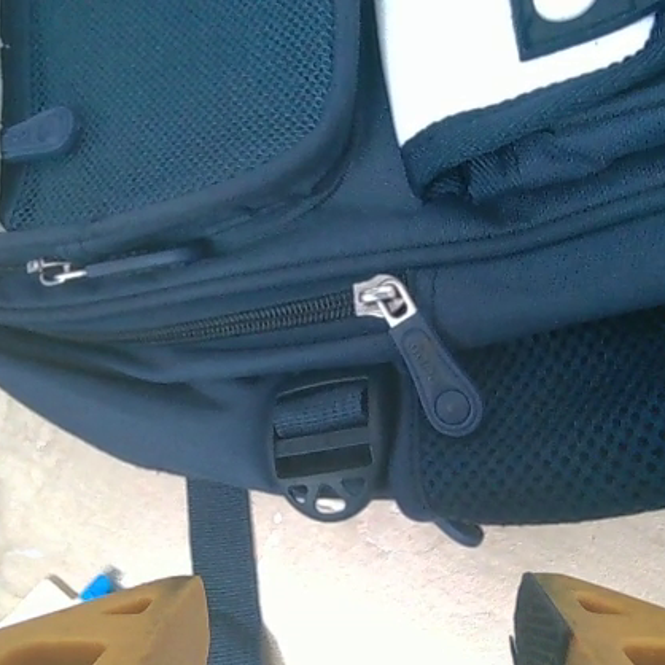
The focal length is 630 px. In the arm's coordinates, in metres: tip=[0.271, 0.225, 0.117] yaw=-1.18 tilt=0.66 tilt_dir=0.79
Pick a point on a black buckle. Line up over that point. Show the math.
Black buckle: pixel (322, 462)
Spot straight below the gripper: (460, 536)
Offset right in the picture ≈ -0.028 m
Offset up in the picture ≈ 0.021 m
Picture right, in the arm's axes = (cos(yaw), sin(yaw)) = (cos(-1.18), sin(-1.18)) = (0.381, -0.925)
Picture up, in the arm's axes = (-sin(yaw), cos(yaw)) = (0.925, 0.381)
Move = offset right · picture right + offset up · picture up = -0.028 · (0.381, -0.925) + 0.021 · (0.925, 0.381) = (0.009, 0.034) m
New position = tip + move = (0.271, 0.225) + (0.009, 0.034) = (0.280, 0.259) m
Length of the move = √(0.009² + 0.034²) = 0.035 m
Lined up before the move (within 0.02 m)? 0.035 ≥ 0.02, so no
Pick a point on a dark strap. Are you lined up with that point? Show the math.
Dark strap: pixel (229, 637)
Spot straight below the gripper: (460, 536)
Offset right in the picture ≈ -0.079 m
Offset up in the picture ≈ -0.037 m
Picture right, in the arm's axes = (cos(yaw), sin(yaw)) = (cos(-1.18), sin(-1.18)) = (0.381, -0.925)
Picture up, in the arm's axes = (-sin(yaw), cos(yaw)) = (0.925, 0.381)
Move = offset right · picture right + offset up · picture up = -0.079 · (0.381, -0.925) + (-0.037) · (0.925, 0.381) = (-0.064, 0.059) m
New position = tip + move = (0.271, 0.225) + (-0.064, 0.059) = (0.207, 0.284) m
Length of the move = √((-0.064)² + 0.059²) = 0.087 m
Lined up (within 0.02 m)? 0.087 ≥ 0.02, so no
